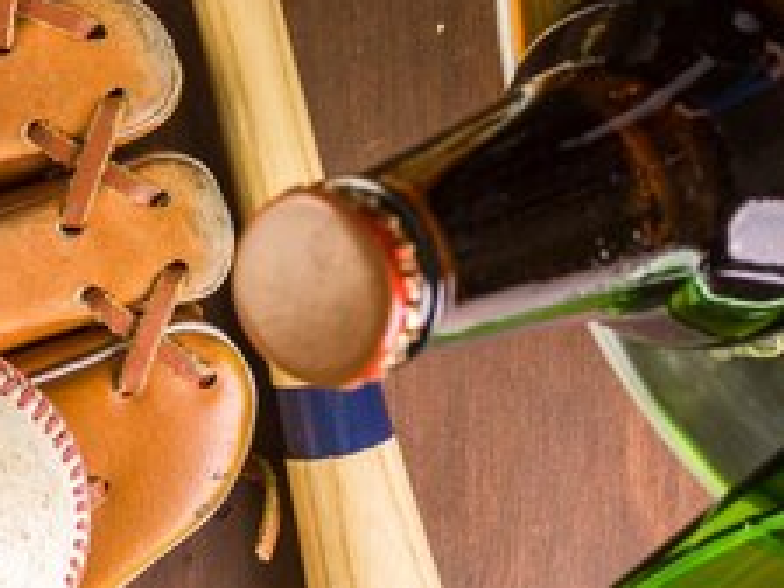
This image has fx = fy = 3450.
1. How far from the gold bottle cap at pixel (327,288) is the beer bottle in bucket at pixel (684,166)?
8.6 cm
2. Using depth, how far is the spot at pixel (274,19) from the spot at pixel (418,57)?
4.4 cm
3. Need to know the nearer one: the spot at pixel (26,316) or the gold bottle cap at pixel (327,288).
the gold bottle cap at pixel (327,288)
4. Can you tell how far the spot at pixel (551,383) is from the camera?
84.3 cm
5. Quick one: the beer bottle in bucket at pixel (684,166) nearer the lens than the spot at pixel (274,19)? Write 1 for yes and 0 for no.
1
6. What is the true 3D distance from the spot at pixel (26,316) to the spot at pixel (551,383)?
13.7 cm
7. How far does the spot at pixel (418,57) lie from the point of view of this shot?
83.6 cm
